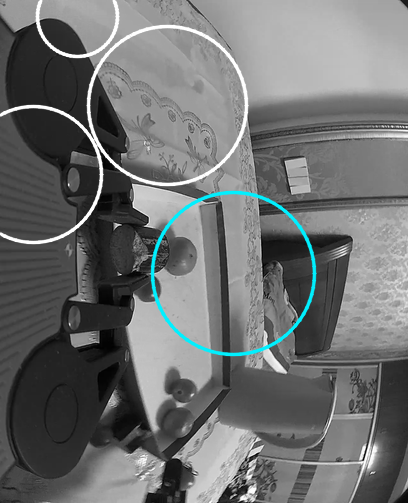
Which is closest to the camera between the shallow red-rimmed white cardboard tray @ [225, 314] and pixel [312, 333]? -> The shallow red-rimmed white cardboard tray @ [225, 314]
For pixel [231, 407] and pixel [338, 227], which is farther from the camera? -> Pixel [338, 227]
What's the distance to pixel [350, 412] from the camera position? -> 2.18 m
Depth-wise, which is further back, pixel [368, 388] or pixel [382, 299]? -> Pixel [368, 388]
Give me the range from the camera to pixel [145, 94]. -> 0.24 m
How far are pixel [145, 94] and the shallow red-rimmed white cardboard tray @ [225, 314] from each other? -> 0.33 m
